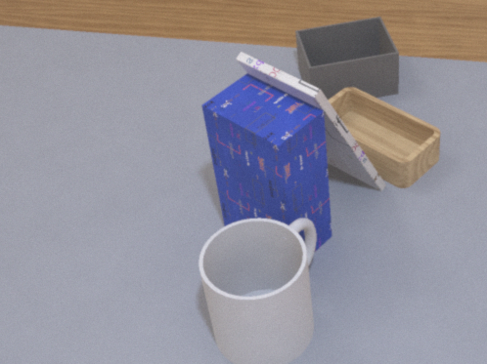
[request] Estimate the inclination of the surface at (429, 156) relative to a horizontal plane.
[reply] 90°
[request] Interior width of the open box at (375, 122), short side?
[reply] 0.053 m
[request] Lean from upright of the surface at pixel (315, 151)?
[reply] 0°
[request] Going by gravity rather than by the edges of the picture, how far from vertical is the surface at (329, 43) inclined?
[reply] 0°
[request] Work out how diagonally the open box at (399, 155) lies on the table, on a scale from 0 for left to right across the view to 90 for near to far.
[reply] 45°
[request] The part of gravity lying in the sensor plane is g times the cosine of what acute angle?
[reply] 43°
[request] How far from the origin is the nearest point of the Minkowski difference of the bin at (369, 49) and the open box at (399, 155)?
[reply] 0.017 m
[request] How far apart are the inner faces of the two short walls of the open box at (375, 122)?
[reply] 0.115 m
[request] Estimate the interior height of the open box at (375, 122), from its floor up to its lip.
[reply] 0.029 m
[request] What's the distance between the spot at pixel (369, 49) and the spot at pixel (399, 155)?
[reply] 0.181 m
